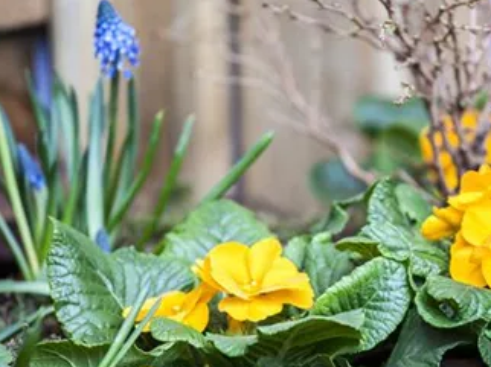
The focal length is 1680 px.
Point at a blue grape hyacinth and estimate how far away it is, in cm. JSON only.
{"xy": [115, 41], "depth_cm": 74.9}
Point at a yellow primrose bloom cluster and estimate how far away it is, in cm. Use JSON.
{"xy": [237, 285], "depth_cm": 66.3}
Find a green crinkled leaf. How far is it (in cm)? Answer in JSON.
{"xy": [84, 363], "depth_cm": 66.2}
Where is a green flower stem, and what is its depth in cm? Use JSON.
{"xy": [8, 166], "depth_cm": 80.2}
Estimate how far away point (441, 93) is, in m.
0.827
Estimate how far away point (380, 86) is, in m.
1.067
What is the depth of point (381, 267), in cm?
66.9
